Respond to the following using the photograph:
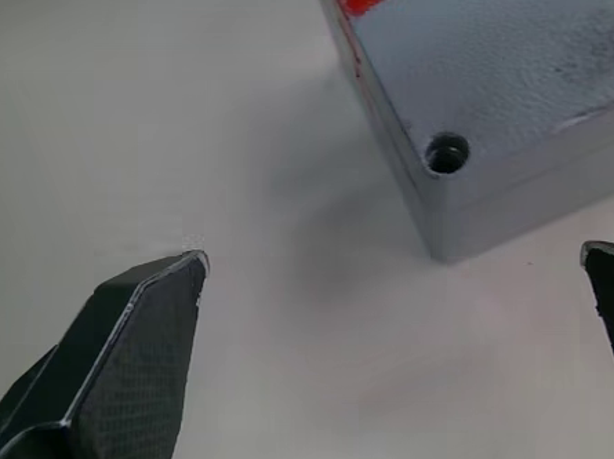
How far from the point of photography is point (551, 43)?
0.323ft

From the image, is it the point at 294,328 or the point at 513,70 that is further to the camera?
the point at 294,328

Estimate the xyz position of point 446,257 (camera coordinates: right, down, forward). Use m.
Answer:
(0.036, 0.007, 0.138)

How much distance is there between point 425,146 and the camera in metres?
0.10

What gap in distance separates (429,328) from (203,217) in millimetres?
76

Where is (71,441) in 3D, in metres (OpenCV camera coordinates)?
(-0.025, 0.022, 0.059)

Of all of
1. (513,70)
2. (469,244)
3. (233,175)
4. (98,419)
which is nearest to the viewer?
(98,419)

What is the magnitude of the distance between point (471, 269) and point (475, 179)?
1.95 inches

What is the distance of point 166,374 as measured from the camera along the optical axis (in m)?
0.08

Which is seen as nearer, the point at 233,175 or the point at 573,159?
the point at 573,159

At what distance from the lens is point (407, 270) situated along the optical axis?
0.15m

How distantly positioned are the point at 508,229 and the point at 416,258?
2.7 centimetres

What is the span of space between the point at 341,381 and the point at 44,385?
0.09m

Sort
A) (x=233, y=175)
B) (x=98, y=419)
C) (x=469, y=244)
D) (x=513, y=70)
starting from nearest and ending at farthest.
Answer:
(x=98, y=419) → (x=513, y=70) → (x=469, y=244) → (x=233, y=175)

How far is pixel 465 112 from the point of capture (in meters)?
0.10

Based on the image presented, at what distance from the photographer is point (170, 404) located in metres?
0.08

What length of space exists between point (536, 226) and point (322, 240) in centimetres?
5.9

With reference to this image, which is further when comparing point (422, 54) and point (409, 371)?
point (409, 371)

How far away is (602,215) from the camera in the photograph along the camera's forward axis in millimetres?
139

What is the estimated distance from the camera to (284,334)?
5.94 inches

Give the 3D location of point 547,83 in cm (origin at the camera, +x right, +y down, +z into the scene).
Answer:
(4.4, -2.7, 9.6)

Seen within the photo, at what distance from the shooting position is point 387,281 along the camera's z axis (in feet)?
0.49

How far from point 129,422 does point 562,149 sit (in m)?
0.09
